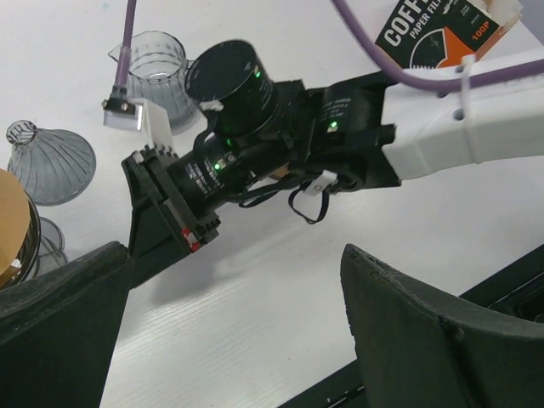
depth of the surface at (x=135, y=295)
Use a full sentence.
The camera sees the surface at (x=135, y=295) at a depth of 16.6 inches.
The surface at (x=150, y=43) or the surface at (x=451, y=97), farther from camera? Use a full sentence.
Out of the surface at (x=150, y=43) and the surface at (x=451, y=97), the one further from the camera is the surface at (x=150, y=43).
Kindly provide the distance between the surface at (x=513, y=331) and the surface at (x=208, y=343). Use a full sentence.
The actual distance between the surface at (x=513, y=331) and the surface at (x=208, y=343) is close to 15.5 inches.
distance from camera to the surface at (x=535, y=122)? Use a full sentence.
From the lens, the surface at (x=535, y=122) is about 8.3 inches away.
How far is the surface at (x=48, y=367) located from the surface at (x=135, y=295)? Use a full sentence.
In the real scene, the surface at (x=48, y=367) and the surface at (x=135, y=295) are separated by 14.2 inches, point to point.
